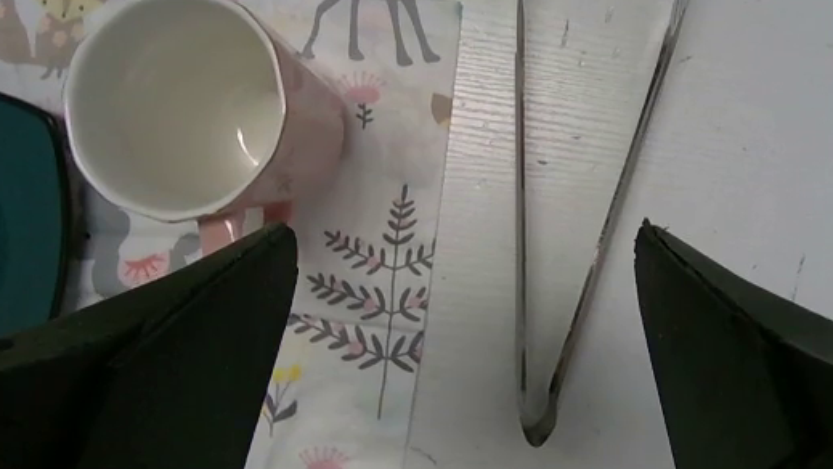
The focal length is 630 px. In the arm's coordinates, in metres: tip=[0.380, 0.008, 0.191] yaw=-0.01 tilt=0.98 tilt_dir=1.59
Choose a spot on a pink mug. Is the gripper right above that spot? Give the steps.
Pink mug: pixel (199, 122)
Going straight down, the gripper lands at: (493, 233)
Error right in the image ≈ -0.121 m
Error up in the image ≈ 0.046 m
Image right, in the arm's axes = (cos(yaw), sin(yaw)) = (cos(-0.01), sin(-0.01)) = (1.000, -0.010)
Image up, in the arm's axes = (-sin(yaw), cos(yaw)) = (0.010, 1.000)
Move = error right × image right + error up × image up = -0.121 × (1.000, -0.010) + 0.046 × (0.010, 1.000) = (-0.121, 0.047) m
Target = tip + move = (0.380, 0.008) + (-0.121, 0.047) = (0.259, 0.055) m
Distance to move = √((-0.121)² + 0.047²) = 0.130 m
Lined up (within 0.02 m)? 0.130 ≥ 0.02, so no
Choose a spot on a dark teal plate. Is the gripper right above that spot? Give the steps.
Dark teal plate: pixel (21, 158)
Going straight down, the gripper lands at: (493, 233)
Error right in the image ≈ -0.238 m
Error up in the image ≈ 0.036 m
Image right, in the arm's axes = (cos(yaw), sin(yaw)) = (cos(-0.01), sin(-0.01)) = (1.000, -0.010)
Image up, in the arm's axes = (-sin(yaw), cos(yaw)) = (0.010, 1.000)
Move = error right × image right + error up × image up = -0.238 × (1.000, -0.010) + 0.036 × (0.010, 1.000) = (-0.238, 0.038) m
Target = tip + move = (0.380, 0.008) + (-0.238, 0.038) = (0.142, 0.046) m
Distance to move = √((-0.238)² + 0.038²) = 0.241 m
Lined up (within 0.02 m)? 0.241 ≥ 0.02, so no
